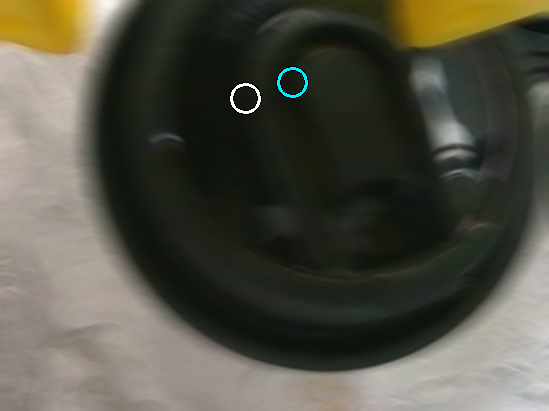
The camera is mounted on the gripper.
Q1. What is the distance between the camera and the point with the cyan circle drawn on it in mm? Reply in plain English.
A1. It's roughly 104 mm from the lens.

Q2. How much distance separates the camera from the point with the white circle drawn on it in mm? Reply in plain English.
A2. Close to 103 mm.

